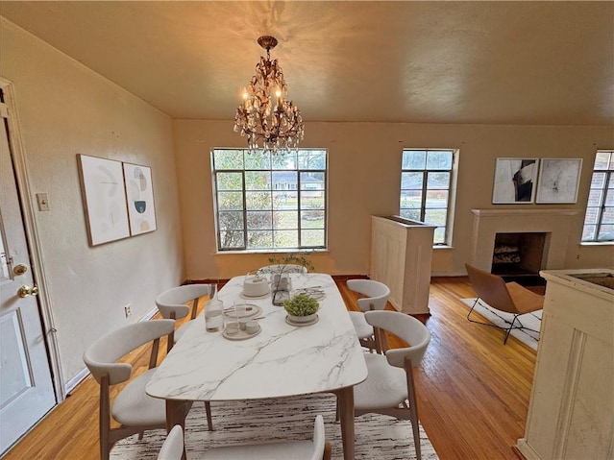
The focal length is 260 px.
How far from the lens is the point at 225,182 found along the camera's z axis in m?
4.13

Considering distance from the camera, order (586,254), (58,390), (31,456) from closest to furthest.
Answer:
(31,456) → (58,390) → (586,254)

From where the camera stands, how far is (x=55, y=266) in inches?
72.7

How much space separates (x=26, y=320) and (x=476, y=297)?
4.68m

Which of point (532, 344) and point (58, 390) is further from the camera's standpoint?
point (532, 344)

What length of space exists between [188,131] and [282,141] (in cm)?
260

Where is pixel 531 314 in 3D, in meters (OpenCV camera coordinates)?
(2.75, 1.03, 3.20)

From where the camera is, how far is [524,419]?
1737mm

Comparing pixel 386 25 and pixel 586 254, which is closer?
pixel 386 25

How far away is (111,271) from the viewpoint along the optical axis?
2.44m

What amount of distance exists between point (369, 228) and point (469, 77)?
243cm

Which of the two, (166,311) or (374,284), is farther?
(374,284)

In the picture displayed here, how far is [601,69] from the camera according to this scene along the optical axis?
7.23ft

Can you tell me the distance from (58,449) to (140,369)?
72cm

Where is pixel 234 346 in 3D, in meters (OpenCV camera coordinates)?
(-0.34, 0.55, 1.23)

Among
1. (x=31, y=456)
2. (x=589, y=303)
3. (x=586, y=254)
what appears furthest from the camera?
(x=586, y=254)

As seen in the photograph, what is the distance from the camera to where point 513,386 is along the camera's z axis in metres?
2.04

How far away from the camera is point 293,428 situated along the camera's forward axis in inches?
66.0

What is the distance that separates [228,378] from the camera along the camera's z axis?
101cm

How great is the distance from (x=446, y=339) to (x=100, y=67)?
13.3ft

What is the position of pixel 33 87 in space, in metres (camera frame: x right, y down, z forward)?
(-1.80, -0.94, 1.72)

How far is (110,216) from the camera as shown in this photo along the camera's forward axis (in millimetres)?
2414

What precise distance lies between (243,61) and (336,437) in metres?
2.74
